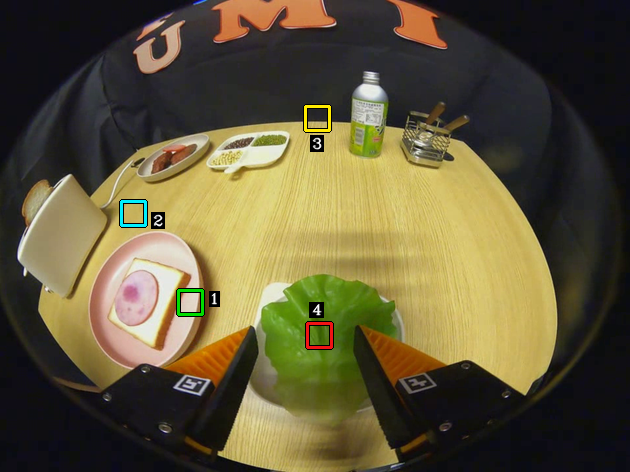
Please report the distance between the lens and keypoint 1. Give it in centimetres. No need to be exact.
20
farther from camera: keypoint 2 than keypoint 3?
Nope.
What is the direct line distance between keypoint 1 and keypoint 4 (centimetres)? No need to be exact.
15
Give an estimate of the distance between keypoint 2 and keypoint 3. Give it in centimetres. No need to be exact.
58
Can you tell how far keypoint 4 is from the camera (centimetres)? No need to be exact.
13
